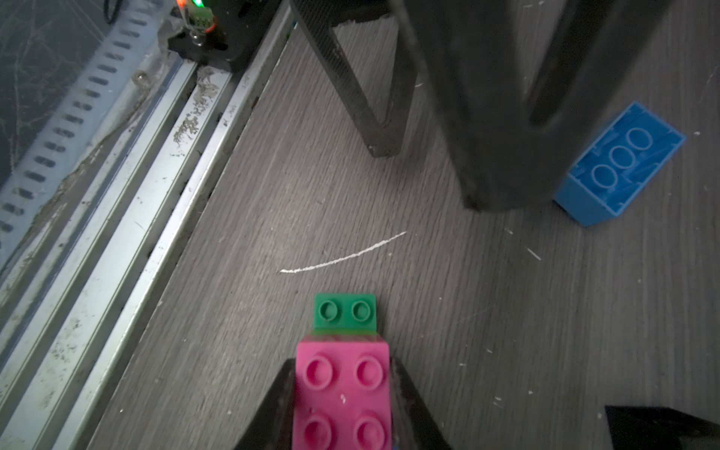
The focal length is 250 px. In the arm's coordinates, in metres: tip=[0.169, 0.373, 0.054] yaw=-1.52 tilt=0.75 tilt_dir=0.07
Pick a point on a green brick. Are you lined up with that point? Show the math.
Green brick: at (345, 312)
Going straight down, the gripper lands at: (348, 370)
Offset right in the image ≈ -0.002 m
Offset up in the image ≈ 0.019 m
Image right, in the arm's axes = (cos(yaw), sin(yaw)) = (cos(-1.52), sin(-1.52)) = (0.051, -0.999)
Image up, in the arm's axes = (-sin(yaw), cos(yaw)) = (0.999, 0.051)
Move = offset right × image right + offset up × image up = -0.002 × (0.051, -0.999) + 0.019 × (0.999, 0.051) = (0.019, 0.003) m
Target = tip + move = (0.169, 0.373) + (0.019, 0.003) = (0.188, 0.376) m
Distance to move = √(0.019² + 0.003²) = 0.019 m
Lined up (within 0.02 m)? 0.019 < 0.02, so yes
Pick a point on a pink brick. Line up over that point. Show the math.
Pink brick: at (342, 389)
Going straight down, the gripper lands at: (348, 370)
Offset right in the image ≈ -0.002 m
Offset up in the image ≈ -0.003 m
Image right, in the arm's axes = (cos(yaw), sin(yaw)) = (cos(-1.52), sin(-1.52)) = (0.051, -0.999)
Image up, in the arm's axes = (-sin(yaw), cos(yaw)) = (0.999, 0.051)
Move = offset right × image right + offset up × image up = -0.002 × (0.051, -0.999) + (-0.003) × (0.999, 0.051) = (-0.003, 0.002) m
Target = tip + move = (0.169, 0.373) + (-0.003, 0.002) = (0.166, 0.375) m
Distance to move = √((-0.003)² + 0.002²) = 0.004 m
Lined up to begin with (within 0.02 m)? 0.004 < 0.02, so yes
